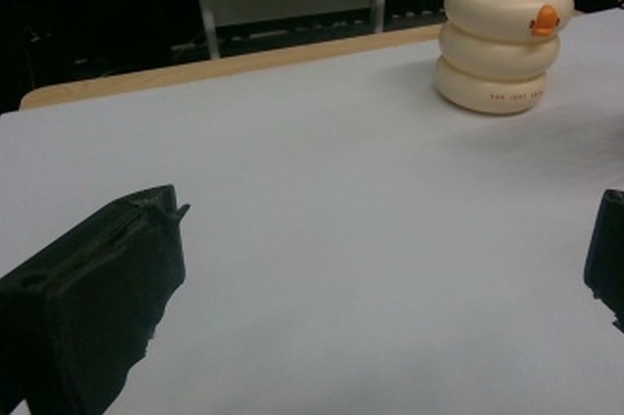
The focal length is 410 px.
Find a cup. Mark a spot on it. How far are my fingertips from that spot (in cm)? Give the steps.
Where the fingertips would meet: pixel (379, 215), depth: about 11.4 cm
Cup: pixel (509, 8), depth: about 30.8 cm
Forward = object depth - fingertip depth = 30.8 - 11.4 = 19.4 cm
Right of the fingertips: about 11.4 cm
Down from the fingertips: about -14.3 cm
Straight-line distance = sqrt(forward^2 + right^2 + down^2) = sqrt(19.4^2 + 11.4^2 + (-14.3)^2) = 26.7 cm
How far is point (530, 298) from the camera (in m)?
0.218
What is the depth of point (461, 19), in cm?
33.1
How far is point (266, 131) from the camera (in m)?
0.340
